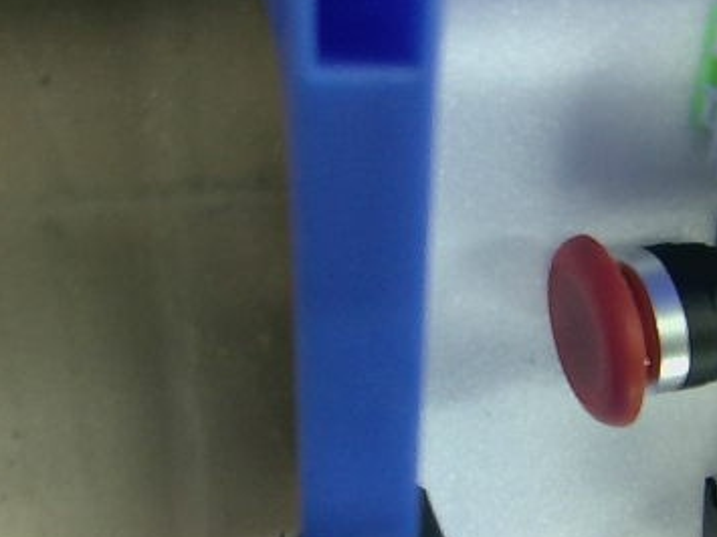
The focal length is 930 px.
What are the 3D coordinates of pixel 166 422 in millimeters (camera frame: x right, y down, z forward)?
(-61, 49, 296)

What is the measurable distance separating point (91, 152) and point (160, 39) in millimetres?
37

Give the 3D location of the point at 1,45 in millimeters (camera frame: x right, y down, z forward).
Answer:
(-93, -58, 236)

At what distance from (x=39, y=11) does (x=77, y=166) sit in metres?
0.043

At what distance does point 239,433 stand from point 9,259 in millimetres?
93

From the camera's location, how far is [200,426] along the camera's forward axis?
0.299 meters

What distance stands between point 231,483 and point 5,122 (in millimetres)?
140

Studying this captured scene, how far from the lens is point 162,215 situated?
0.265 metres

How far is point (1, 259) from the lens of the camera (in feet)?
0.857

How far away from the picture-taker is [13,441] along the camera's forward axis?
288mm

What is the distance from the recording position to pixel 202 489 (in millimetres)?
310

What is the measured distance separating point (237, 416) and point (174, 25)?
0.126 metres

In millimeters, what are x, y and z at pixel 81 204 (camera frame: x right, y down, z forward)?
(-78, -18, 259)

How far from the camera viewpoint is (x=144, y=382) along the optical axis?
288mm

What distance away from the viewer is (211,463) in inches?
12.04

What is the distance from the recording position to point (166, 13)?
24.1 centimetres

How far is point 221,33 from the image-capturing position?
0.246m
